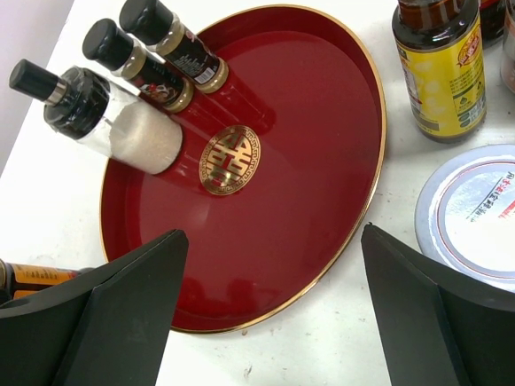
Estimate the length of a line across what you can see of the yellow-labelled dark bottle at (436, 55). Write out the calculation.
Real size ~ 3.9 cm
Edges: (399, 60), (482, 49)
Apparent size = sqrt((482 - 399)**2 + (60 - 49)**2) = 84 px
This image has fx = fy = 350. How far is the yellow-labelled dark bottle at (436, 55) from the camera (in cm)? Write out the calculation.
Depth = focal length * real size / apparent size = 350 * 3.9 / 84 = 16.2 cm
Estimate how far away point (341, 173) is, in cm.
26.4
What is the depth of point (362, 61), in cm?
27.0
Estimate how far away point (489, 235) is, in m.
0.127
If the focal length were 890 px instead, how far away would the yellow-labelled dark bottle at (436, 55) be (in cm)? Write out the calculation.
Depth = focal length * real size / apparent size = 890 * 3.9 / 84 = 41.3 cm
